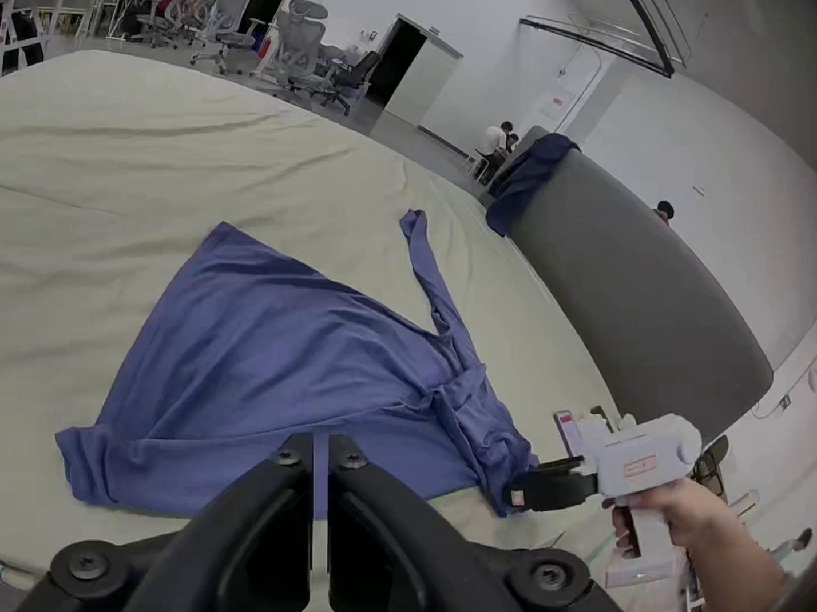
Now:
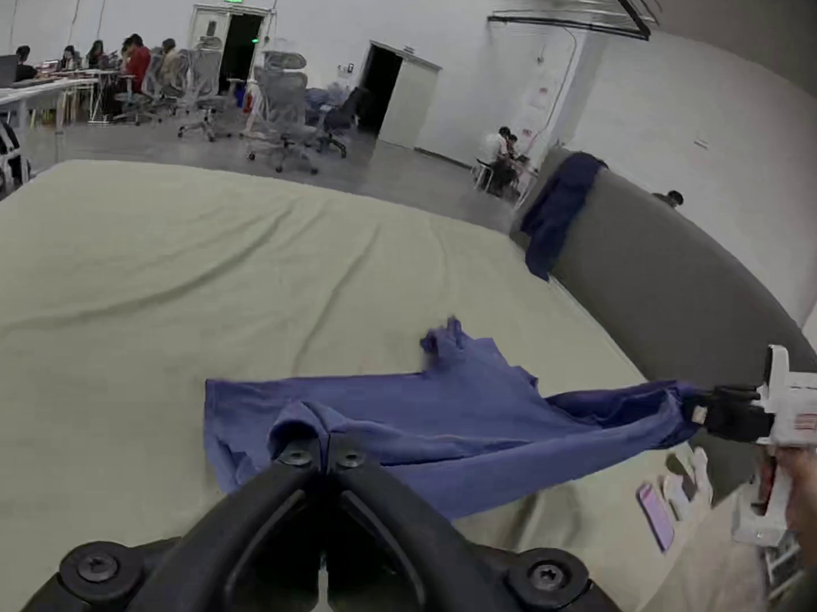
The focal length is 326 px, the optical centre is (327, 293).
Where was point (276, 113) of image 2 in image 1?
[289, 56]
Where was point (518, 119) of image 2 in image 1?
[525, 122]
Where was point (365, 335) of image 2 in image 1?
[314, 194]
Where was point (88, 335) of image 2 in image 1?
[93, 141]
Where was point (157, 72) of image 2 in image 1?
[183, 0]
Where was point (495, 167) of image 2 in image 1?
[491, 159]
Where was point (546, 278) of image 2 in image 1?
[502, 234]
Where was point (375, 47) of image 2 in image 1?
[401, 21]
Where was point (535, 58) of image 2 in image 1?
[557, 69]
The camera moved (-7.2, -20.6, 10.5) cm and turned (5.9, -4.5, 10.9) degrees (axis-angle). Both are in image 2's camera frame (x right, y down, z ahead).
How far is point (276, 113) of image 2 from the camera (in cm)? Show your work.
Match in image 1: (289, 56)
Lens distortion: too large to triangulate
Estimated depth ≈ 249.2 cm
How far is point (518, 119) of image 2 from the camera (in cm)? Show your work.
Match in image 1: (525, 122)
Lens distortion: too large to triangulate
Estimated depth ≈ 649.0 cm
